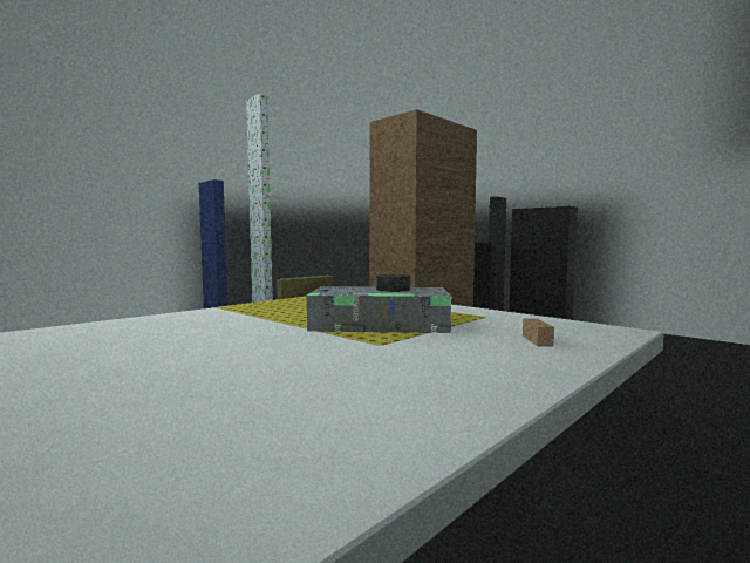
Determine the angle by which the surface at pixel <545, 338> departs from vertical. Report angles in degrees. 0 deg.
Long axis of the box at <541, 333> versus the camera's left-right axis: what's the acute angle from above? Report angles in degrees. 89 deg.
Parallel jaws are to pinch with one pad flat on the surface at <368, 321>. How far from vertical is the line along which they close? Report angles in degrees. 90 deg.
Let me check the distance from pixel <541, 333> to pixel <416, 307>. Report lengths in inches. 7 inches.
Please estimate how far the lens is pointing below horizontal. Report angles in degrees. 6 deg.
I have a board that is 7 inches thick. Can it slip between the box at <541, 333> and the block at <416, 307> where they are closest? No.
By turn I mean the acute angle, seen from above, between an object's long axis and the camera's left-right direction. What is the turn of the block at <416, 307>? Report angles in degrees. 3 deg.
